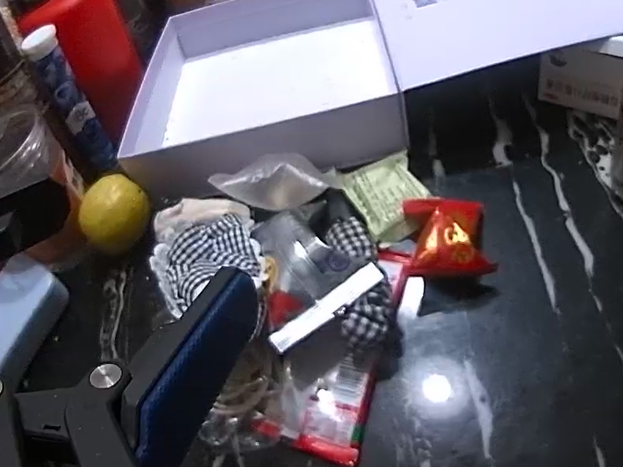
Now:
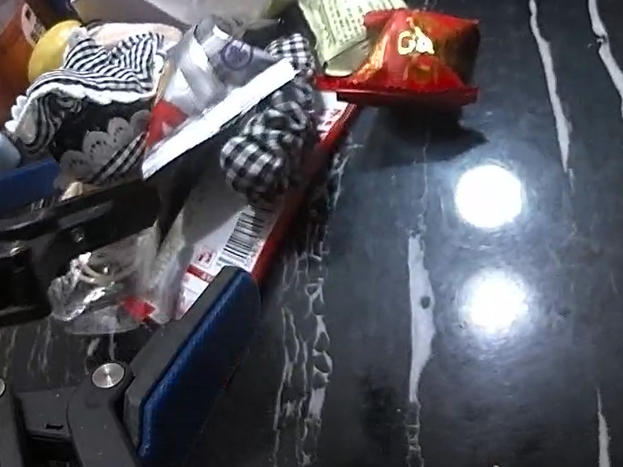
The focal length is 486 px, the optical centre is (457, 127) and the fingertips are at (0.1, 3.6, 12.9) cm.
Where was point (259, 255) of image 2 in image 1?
[366, 384]
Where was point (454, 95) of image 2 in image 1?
[484, 269]
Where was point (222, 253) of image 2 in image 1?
[336, 384]
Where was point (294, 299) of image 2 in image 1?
[394, 408]
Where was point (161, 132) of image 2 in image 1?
[283, 315]
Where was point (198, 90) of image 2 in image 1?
[310, 286]
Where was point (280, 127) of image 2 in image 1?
[379, 303]
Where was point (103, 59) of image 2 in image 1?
[209, 245]
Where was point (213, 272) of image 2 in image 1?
[329, 397]
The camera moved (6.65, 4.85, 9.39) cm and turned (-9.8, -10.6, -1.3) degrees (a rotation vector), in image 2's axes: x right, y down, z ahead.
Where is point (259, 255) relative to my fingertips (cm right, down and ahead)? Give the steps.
In image 1: (366, 384)
Lens distortion: noticeable, but triangulation still works here
Corrected for the turn = (366, 384) rotated by (9.8, 10.6, 1.3) degrees = (456, 281)
Shift in x = 456 - 259 = 197 px
Pixels from centre = 456 - 457 = -1 px
Depth = (focal length · move right - pixels from centre · move ahead) / shift = (486 · 6.65 - (-1) · 9.39) / 197 = (3231.9 - (-9.39)) / 197 = 3241.29 / 197 = 16.5 cm
Right of the camera ≈ -7.3 cm
Down from the camera ≈ 4.7 cm
From the fingertips = (right, down, depth) - fingertips = (-7.3, 4.7, 16.5) - (0.1, 3.6, 12.9) = (-7.4, 1.1, 3.6) cm
Between the fingers? no
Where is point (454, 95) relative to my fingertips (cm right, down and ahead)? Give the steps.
In image 1: (484, 269)
Lens distortion: small
Corrected for the turn = (484, 269) rotated by (9.8, 10.6, 1.3) degrees = (572, 186)
Shift in x = 572 - 454 = 118 px
Pixels from centre = 572 - 457 = 115 px
Depth = (focal length · move right - pixels from centre · move ahead) / shift = (486 · 6.65 - 115 · 9.39) / 118 = (3231.9 - 1079.85) / 118 = 2152.05 / 118 = 18.2 cm
Right of the camera = (x - centre x) · depth / focal length = (454 - 457) · 18.2 / 486 = -0.1 cm
Down from the camera = (y - centre y) · depth / focal length = (95 - 127) · 18.2 / 486 = -1.2 cm
From the fingertips = (right, down, depth) - fingertips = (-0.1, -1.2, 18.2) - (0.1, 3.6, 12.9) = (-0.2, -4.8, 5.3) cm
Between the fingers? no
